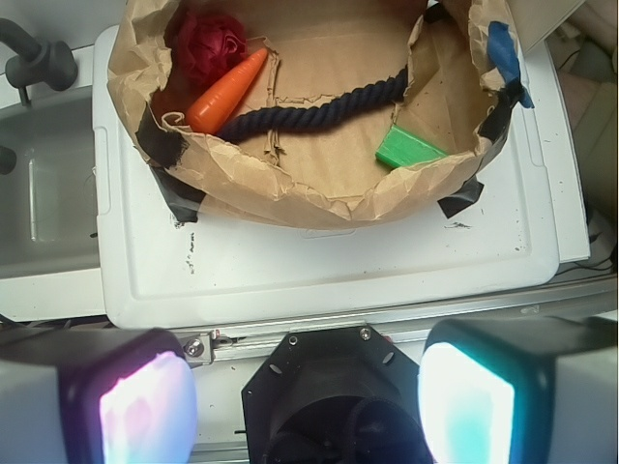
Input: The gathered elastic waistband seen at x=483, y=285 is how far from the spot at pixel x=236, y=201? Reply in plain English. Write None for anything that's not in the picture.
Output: None
Input: The spot at pixel x=210, y=132 from the spot at pixel x=323, y=154, distance? Reply in plain English.
Output: Roughly 10 cm in a straight line.
Input: Give the depth of the spot at pixel x=111, y=228 relative to the camera. Reply in plain English.
Output: 28 cm, roughly.
Input: Check whether the distance from the camera to the green block is below 40 cm. (yes/no)
Write None for anything that's not in the picture.
Output: yes
